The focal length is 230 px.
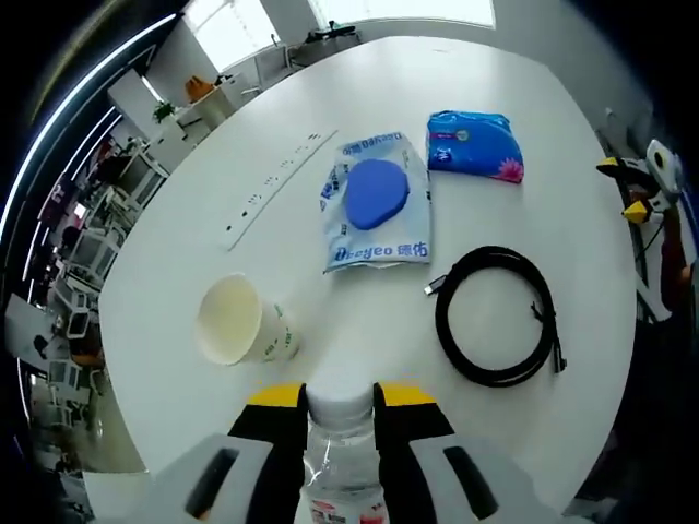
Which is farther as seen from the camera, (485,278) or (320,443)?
(485,278)

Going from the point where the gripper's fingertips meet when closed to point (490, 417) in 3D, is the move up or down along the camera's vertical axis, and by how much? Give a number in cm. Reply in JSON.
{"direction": "down", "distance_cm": 7.4}

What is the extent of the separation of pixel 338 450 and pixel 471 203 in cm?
30.3

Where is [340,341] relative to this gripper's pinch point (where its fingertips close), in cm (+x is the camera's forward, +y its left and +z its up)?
(9.6, 0.5, -1.2)

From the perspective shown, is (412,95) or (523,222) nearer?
(523,222)

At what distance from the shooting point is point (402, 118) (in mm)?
357

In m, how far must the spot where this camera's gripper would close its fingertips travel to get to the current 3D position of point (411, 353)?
0.096

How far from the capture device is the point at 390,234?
0.770ft

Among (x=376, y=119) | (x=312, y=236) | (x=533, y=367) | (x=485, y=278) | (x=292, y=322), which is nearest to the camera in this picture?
(x=533, y=367)

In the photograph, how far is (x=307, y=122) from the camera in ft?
1.454

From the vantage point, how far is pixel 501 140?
20.7 cm

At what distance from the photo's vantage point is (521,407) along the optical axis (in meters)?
0.141

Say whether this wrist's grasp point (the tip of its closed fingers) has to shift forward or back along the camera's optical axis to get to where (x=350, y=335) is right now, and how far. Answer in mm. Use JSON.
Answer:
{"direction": "forward", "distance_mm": 96}

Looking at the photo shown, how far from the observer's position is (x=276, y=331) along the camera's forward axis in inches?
7.18

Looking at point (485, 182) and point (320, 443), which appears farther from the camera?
point (485, 182)

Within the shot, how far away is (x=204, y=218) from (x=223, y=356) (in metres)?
0.354

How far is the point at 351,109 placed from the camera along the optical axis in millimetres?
423

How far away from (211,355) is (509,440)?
26.9 centimetres

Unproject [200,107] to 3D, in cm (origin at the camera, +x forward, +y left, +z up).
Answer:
(199.1, 196.3, 225.1)

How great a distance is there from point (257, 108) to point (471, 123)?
785mm

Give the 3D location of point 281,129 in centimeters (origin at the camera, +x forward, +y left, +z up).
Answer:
(46.8, 16.3, 35.9)

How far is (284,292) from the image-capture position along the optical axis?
26.2 cm

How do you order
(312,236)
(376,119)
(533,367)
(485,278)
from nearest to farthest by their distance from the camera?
1. (533,367)
2. (485,278)
3. (312,236)
4. (376,119)

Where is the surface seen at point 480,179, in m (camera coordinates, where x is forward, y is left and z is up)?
(0.253, -0.174, 0.129)

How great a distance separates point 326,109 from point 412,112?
220mm

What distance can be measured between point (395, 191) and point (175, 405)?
0.433 metres

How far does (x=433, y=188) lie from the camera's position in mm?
267
